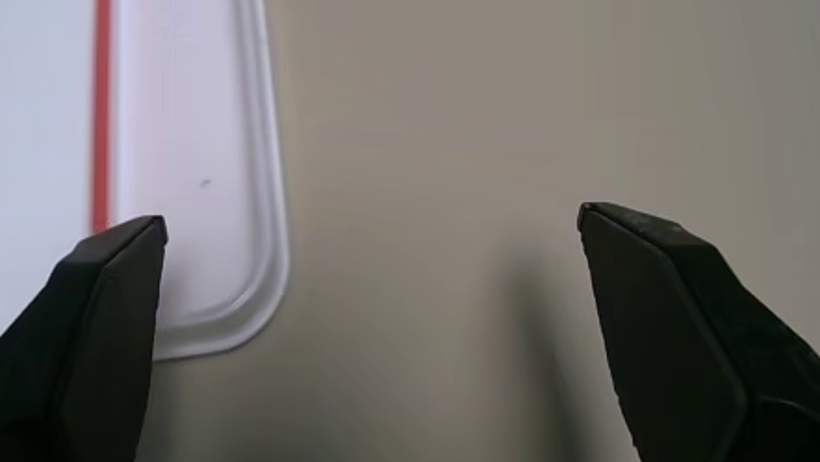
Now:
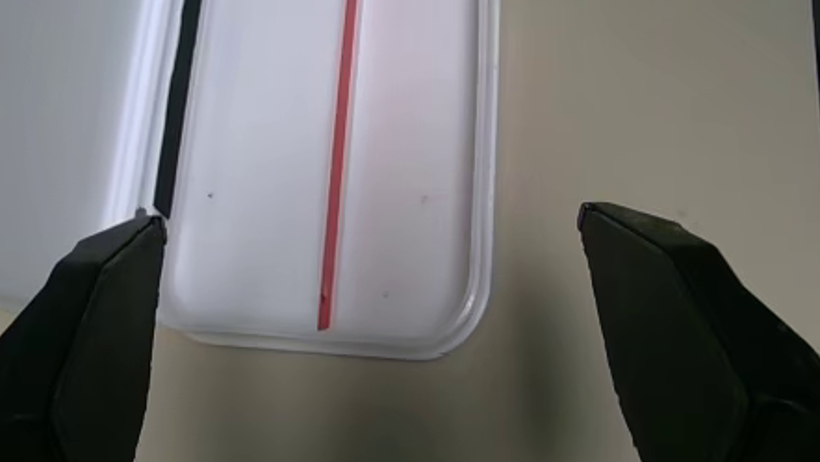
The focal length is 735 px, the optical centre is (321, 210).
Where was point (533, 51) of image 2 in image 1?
hidden
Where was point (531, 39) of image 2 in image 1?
hidden
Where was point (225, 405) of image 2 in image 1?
out of view
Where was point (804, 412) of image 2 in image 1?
on the gripper
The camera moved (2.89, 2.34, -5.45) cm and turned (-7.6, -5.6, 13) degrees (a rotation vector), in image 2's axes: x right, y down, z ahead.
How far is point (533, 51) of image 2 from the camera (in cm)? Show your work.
Match in image 1: hidden, so can't triangulate
Estimated depth: about 18.7 cm
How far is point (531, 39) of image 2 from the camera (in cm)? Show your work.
Match in image 1: hidden, so can't triangulate
Estimated depth: about 18.8 cm
